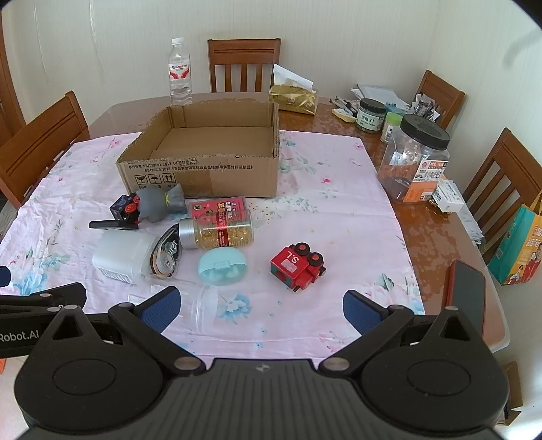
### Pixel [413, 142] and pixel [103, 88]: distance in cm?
173.0

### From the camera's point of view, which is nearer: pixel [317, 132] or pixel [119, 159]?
pixel [119, 159]

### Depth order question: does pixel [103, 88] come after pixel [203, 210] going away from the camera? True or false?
true

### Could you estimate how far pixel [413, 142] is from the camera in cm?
32.9

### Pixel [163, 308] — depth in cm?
11.0

